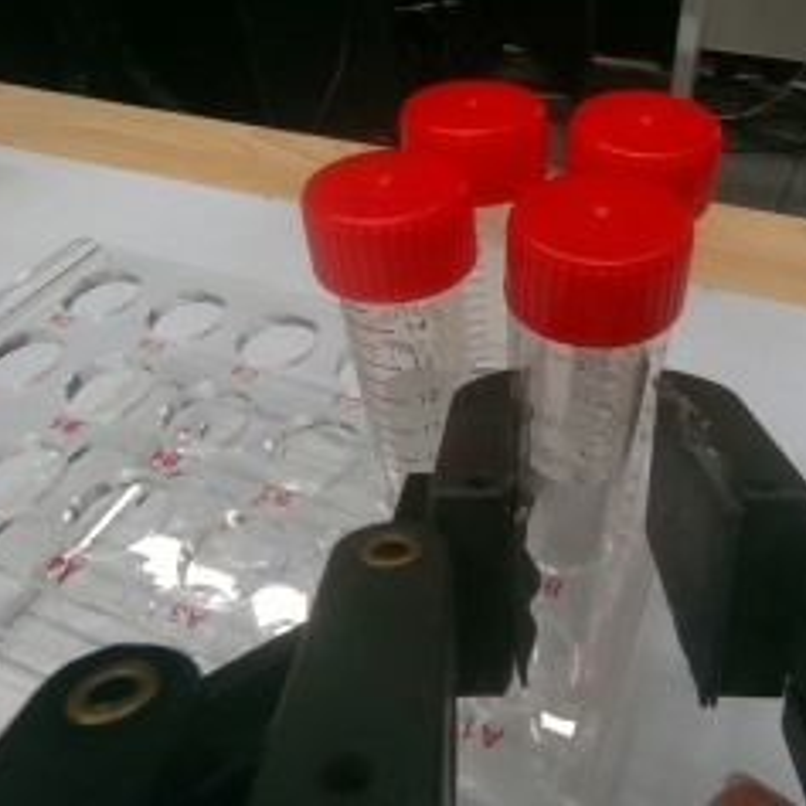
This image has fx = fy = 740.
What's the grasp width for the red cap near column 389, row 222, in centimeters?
about 2.0cm

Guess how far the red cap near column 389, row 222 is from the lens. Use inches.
about 3.3in

